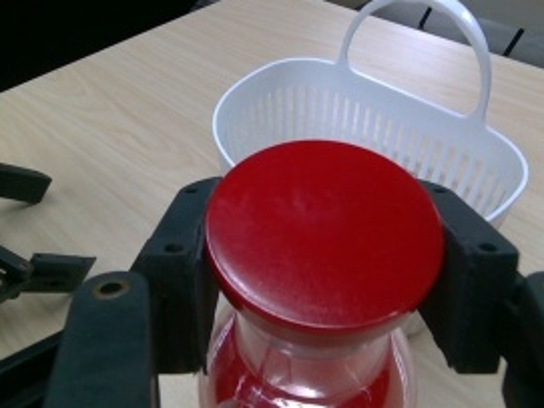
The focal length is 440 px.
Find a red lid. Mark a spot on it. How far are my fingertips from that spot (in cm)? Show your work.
Where the fingertips would meet: pixel (308, 209), depth ≈ 11.2 cm
Red lid: pixel (324, 232), depth ≈ 7.1 cm
Forward = object depth − fingertip depth = 7.1 − 11.2 = -4.1 cm
Right of the fingertips ≈ -0.1 cm
Down from the fingertips ≈ 0.1 cm
Total distance = √(forward² + right² + down²) = √((-4.1)² + (-0.1)² + 0.1²) = 4.1 cm
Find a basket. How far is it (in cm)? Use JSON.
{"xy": [306, 99], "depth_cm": 29.3}
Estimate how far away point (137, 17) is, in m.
1.17
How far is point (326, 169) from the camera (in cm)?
8.0
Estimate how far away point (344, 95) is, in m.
0.28
